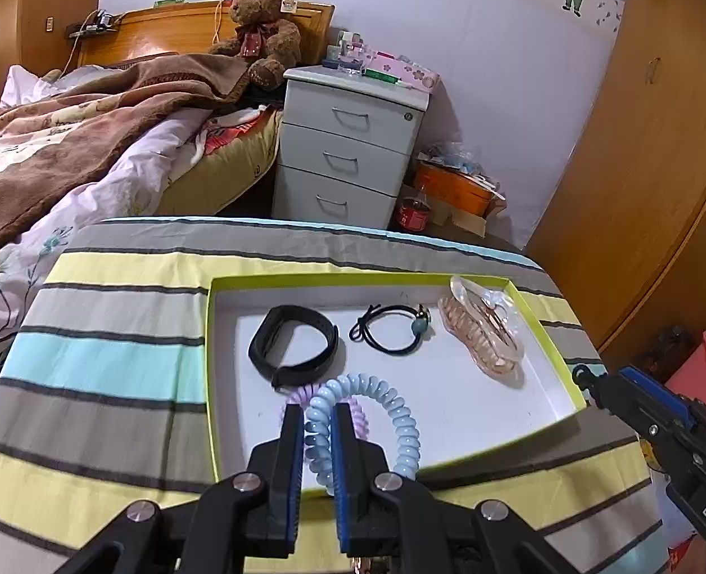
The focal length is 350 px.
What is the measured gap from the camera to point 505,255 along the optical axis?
0.434 metres

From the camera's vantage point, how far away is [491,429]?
0.746 feet

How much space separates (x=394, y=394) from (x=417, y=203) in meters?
1.062

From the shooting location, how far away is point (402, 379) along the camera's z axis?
0.241 meters

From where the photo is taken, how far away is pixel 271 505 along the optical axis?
0.063 metres

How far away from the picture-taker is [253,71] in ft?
2.868

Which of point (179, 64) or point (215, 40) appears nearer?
point (179, 64)

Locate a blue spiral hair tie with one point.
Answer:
(405, 422)

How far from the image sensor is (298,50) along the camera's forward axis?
972 millimetres

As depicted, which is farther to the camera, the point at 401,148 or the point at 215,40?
the point at 215,40

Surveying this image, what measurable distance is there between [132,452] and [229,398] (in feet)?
0.231

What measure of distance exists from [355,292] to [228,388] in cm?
12.5

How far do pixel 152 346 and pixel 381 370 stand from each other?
16.5 cm

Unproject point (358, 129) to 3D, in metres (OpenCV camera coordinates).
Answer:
(0.025, -0.444, 0.902)

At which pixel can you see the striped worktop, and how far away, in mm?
(107, 332), 206 mm

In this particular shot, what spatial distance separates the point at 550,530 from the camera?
17.3 cm

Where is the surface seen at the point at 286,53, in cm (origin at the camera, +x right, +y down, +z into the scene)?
(-18.4, -75.7, 91.1)

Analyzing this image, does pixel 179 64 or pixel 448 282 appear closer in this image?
pixel 448 282

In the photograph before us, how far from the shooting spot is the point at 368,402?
0.724ft
